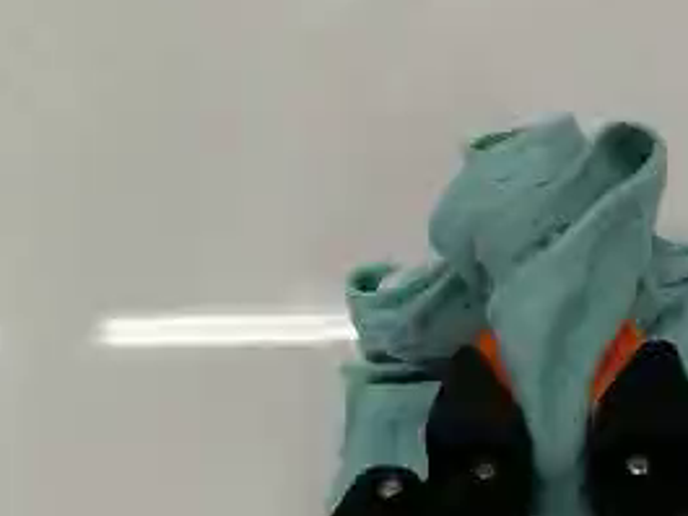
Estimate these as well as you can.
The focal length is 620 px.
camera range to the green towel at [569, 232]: 12.7 centimetres.
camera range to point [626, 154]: 13.3 centimetres.
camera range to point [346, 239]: 30.5 centimetres.
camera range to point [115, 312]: 33.1 centimetres.
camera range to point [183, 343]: 31.6 centimetres.
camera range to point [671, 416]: 10.7 centimetres.
